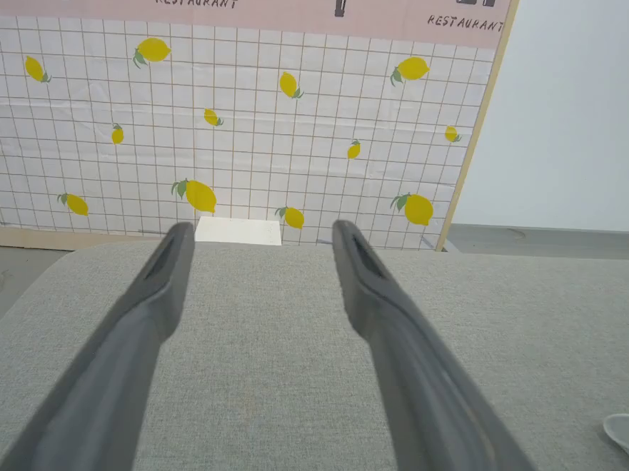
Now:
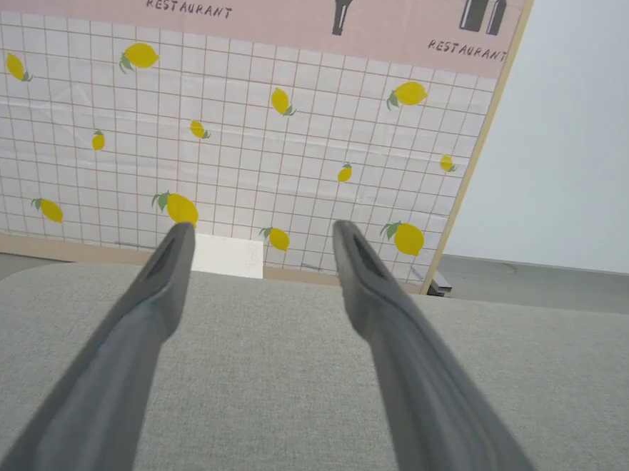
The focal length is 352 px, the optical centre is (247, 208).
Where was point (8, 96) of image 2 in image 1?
[29, 98]
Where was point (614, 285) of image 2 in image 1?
[620, 243]
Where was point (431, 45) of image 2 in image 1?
[430, 20]
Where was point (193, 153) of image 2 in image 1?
[208, 141]
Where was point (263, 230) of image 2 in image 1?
[278, 210]
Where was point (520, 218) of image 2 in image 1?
[525, 183]
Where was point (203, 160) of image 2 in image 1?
[218, 147]
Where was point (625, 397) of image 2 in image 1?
[621, 322]
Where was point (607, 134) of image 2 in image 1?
[607, 96]
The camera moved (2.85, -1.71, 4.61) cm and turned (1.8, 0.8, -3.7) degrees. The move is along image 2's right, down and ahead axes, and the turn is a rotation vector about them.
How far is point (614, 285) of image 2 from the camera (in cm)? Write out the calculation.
In image 1: (620, 243)
Lens distortion: too large to triangulate
Depth ≈ 119.4 cm
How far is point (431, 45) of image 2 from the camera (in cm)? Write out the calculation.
In image 1: (430, 20)
Lens distortion: small
Corrected for the turn = (430, 20) rotated by (-1.8, -0.8, 3.7) degrees = (432, 47)
Disparity in y = 47 - 45 = 2 px, too small to triangulate
Depth ≈ 74.0 cm
